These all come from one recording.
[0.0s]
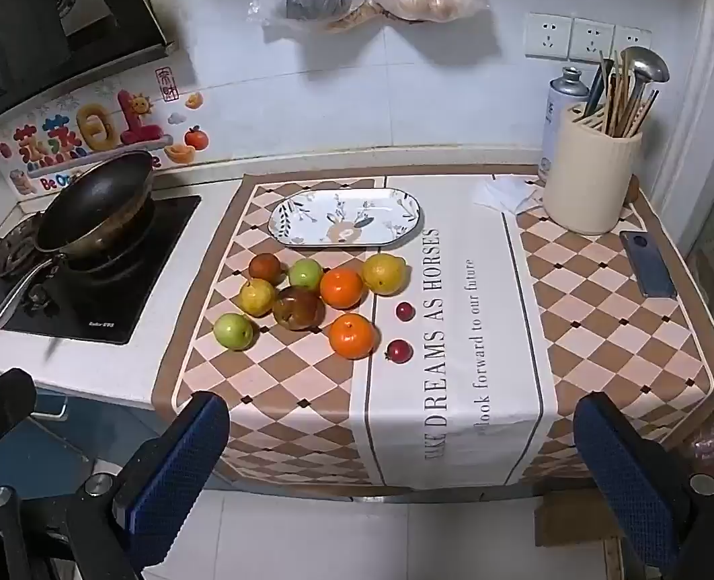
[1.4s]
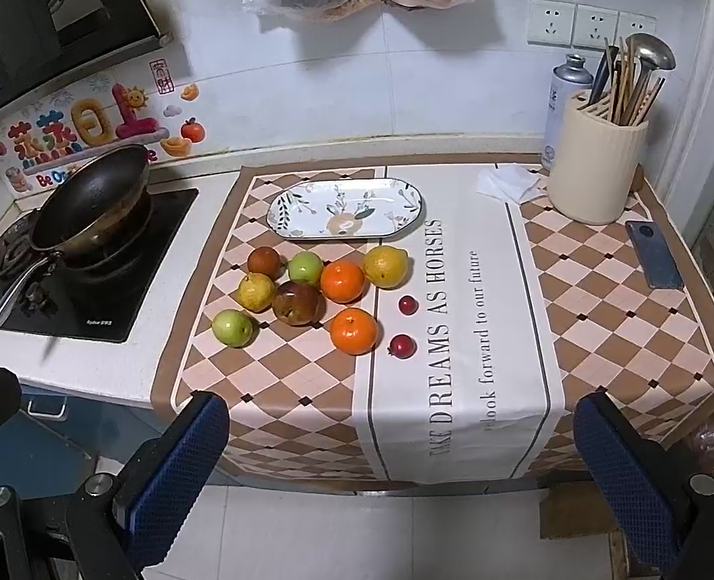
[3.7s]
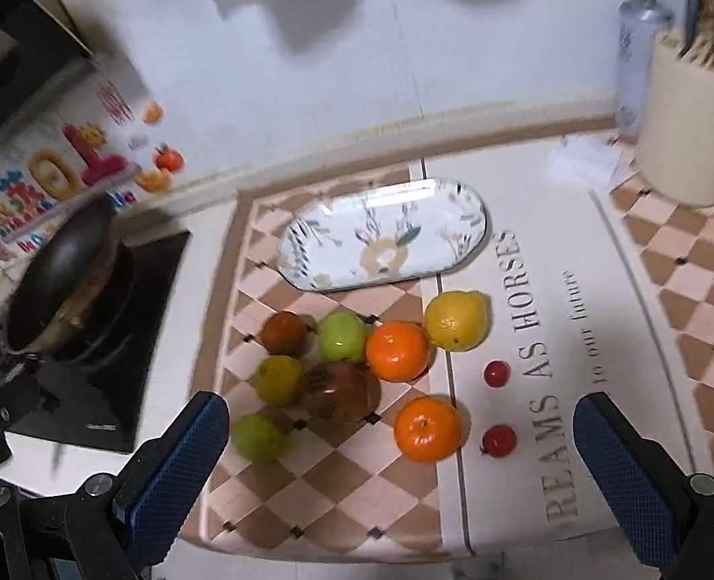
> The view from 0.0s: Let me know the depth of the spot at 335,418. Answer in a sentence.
As far as I can tell, the spot at 335,418 is 0.529 m from the camera.
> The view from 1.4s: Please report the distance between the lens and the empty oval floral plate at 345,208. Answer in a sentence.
The photo places the empty oval floral plate at 345,208 at a depth of 0.757 m.
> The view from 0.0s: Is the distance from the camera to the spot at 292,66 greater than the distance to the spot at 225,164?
nope
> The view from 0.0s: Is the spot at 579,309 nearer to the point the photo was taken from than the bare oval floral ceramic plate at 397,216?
yep
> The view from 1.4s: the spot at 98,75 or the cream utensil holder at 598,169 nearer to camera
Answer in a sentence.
When the spot at 98,75 and the cream utensil holder at 598,169 are compared by distance to the camera, the closer is the cream utensil holder at 598,169.
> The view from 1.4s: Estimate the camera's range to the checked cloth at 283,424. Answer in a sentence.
The scene depth at the checked cloth at 283,424 is 0.543 m.
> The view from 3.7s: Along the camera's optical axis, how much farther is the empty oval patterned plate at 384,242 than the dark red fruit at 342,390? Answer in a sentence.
The empty oval patterned plate at 384,242 is farther from the camera than the dark red fruit at 342,390 by 0.157 m.
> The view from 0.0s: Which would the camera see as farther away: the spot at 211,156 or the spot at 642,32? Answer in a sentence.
Measured from the camera, the farther of the spot at 211,156 and the spot at 642,32 is the spot at 211,156.
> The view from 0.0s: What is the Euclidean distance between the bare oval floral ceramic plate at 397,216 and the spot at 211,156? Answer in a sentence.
Taking depth into account, the bare oval floral ceramic plate at 397,216 and the spot at 211,156 are 0.486 m apart.
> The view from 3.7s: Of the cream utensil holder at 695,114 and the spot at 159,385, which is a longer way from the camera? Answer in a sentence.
Comparing how far the cream utensil holder at 695,114 and the spot at 159,385 are from the camera, the farther is the spot at 159,385.
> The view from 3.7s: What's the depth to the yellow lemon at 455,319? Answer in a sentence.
The estimated depth of the yellow lemon at 455,319 from the camera is 0.398 m.
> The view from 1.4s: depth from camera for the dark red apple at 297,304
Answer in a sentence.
From where the picture was taken, the dark red apple at 297,304 is about 0.578 m away.
